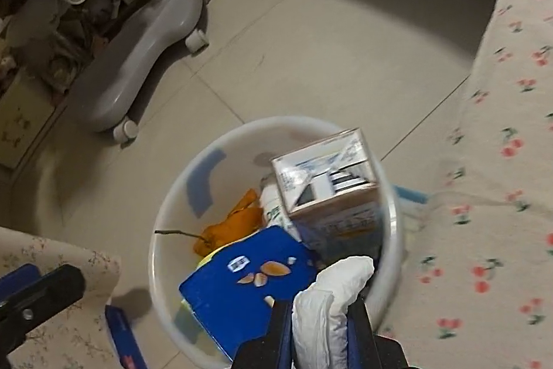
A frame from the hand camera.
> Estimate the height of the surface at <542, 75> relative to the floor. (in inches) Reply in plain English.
It's 12.5 in up.
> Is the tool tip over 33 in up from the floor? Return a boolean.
False
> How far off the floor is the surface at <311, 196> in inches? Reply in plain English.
It's 14.0 in up.
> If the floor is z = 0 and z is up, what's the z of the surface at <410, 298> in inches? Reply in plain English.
It's 12.3 in up.
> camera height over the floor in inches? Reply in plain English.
The camera is at 19.7 in.
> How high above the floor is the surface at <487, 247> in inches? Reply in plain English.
Its height is 12.4 in.
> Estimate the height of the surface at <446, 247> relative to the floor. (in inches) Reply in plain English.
It's 12.4 in up.
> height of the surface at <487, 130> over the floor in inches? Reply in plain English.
It's 12.4 in up.
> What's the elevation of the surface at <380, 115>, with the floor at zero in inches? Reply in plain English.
Its height is 0.0 in.
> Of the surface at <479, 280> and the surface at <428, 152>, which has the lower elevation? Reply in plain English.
The surface at <428, 152> is lower.
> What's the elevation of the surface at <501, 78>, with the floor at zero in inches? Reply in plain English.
Its height is 12.3 in.
